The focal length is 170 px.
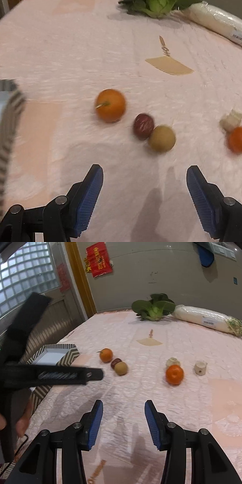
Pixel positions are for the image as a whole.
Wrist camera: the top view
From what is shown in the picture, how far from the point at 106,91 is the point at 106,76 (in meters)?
0.055

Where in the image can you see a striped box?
[4, 142]

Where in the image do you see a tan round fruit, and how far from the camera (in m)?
(161, 139), 0.153 m

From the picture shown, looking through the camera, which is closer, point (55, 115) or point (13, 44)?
point (55, 115)

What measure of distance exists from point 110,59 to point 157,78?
0.239 ft

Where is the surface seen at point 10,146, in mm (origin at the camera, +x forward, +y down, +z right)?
(148, 25, -120)

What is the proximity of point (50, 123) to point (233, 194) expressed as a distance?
0.732 feet

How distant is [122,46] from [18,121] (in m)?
0.187

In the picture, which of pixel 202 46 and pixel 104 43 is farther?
pixel 202 46

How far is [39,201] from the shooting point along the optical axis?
0.130 meters

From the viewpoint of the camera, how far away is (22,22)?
28.4cm

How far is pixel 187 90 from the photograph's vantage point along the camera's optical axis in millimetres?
214

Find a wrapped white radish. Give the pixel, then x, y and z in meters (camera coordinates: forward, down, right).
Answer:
[229,26], at (0.285, -0.234, 0.249)

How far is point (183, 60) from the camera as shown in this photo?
249 mm

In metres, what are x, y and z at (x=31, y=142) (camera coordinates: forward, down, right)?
(0.158, 0.021, -0.096)

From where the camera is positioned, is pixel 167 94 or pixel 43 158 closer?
pixel 43 158

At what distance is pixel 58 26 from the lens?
0.269 metres

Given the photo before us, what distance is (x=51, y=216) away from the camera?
2.51 inches

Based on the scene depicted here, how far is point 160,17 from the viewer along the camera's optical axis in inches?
12.72

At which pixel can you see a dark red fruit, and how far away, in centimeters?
(143, 126), 16.4 centimeters

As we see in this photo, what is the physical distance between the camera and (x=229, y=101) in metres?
0.215
